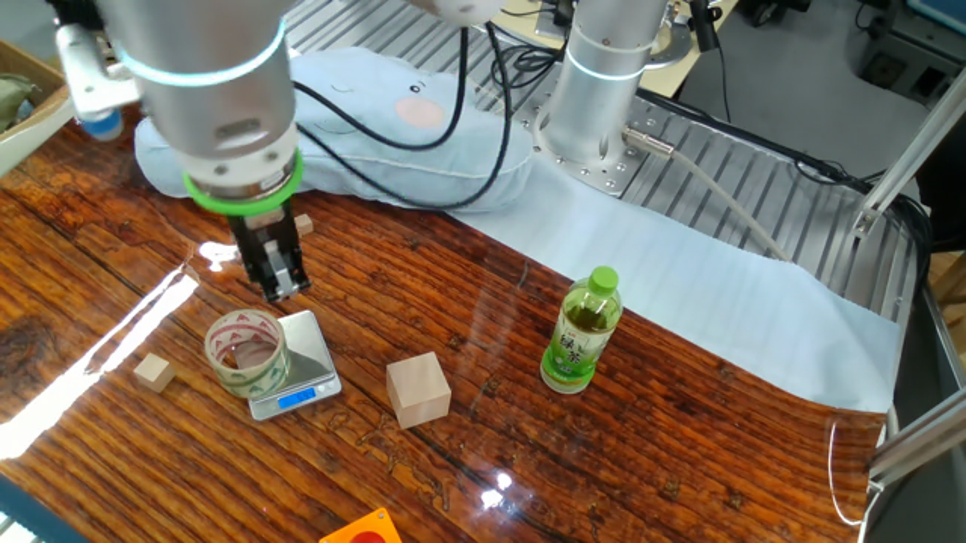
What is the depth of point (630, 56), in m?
0.988
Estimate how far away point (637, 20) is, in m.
0.941
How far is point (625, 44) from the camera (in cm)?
97.0
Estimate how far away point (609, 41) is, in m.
0.970
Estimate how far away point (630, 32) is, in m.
0.955
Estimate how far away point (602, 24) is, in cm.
95.7
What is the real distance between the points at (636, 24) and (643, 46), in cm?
4.4
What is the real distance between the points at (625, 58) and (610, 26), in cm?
5.6
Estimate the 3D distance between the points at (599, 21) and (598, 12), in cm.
1.2
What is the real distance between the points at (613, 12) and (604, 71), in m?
0.092
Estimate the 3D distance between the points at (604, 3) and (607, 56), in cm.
7.6
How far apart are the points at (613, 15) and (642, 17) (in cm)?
3.9
